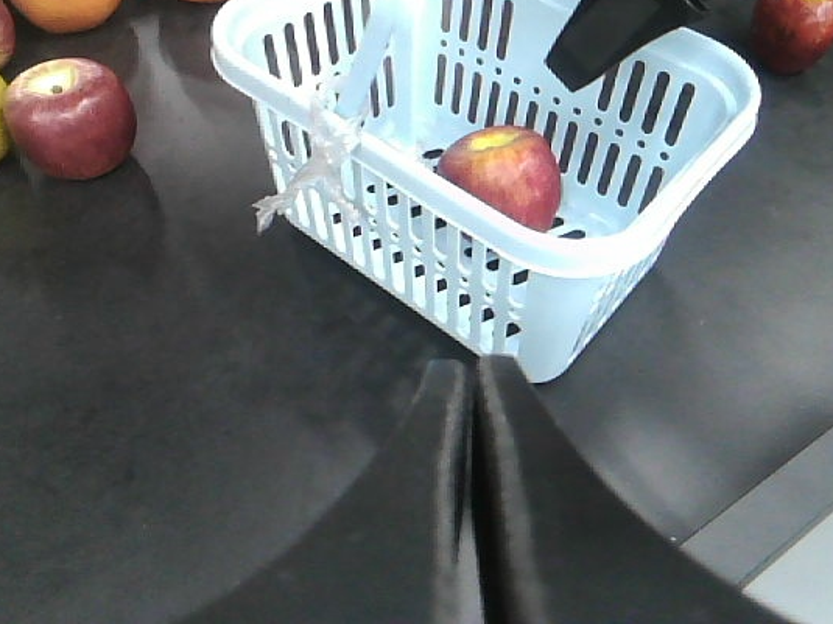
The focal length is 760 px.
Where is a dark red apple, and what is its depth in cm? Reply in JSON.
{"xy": [505, 165], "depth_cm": 45.7}
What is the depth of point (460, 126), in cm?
57.0
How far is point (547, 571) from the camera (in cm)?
6.4
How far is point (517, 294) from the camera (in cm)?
39.3
